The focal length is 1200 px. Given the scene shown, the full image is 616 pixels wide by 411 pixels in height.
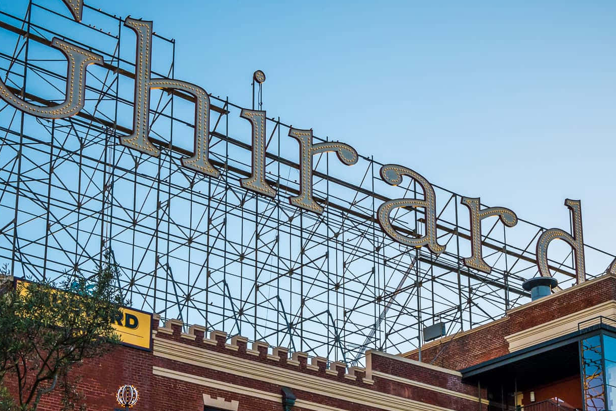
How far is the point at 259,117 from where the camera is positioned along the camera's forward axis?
46.1 m

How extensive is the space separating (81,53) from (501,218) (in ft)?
73.1

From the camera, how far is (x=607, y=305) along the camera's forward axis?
40.7m

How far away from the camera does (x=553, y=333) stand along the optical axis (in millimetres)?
41942

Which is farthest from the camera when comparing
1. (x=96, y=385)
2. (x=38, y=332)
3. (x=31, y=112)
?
(x=31, y=112)

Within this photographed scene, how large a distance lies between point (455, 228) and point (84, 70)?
19457 mm

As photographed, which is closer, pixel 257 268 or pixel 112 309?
pixel 112 309

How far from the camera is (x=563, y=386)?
42.6 metres

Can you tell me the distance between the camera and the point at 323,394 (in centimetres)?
3808

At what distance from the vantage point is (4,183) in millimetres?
39141

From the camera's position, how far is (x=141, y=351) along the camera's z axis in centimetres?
3346

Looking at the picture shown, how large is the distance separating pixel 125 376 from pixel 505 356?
1490 centimetres

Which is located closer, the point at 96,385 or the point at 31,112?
the point at 96,385

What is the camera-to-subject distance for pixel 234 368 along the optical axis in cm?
3612

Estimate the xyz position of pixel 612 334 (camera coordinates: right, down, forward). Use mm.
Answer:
(10094, 4276, 39482)

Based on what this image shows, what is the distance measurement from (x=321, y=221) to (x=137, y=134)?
33.4 feet

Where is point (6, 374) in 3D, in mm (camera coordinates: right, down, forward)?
(-7393, 4148, 29762)

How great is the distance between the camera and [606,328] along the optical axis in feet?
129

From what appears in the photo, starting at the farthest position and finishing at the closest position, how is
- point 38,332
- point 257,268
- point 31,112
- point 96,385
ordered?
point 257,268, point 31,112, point 96,385, point 38,332

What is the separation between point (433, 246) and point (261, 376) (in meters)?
15.6

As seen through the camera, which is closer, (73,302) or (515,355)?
(73,302)

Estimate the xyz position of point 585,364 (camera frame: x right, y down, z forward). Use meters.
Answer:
(9.21, 5.27, 39.54)

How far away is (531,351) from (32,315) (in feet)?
68.3
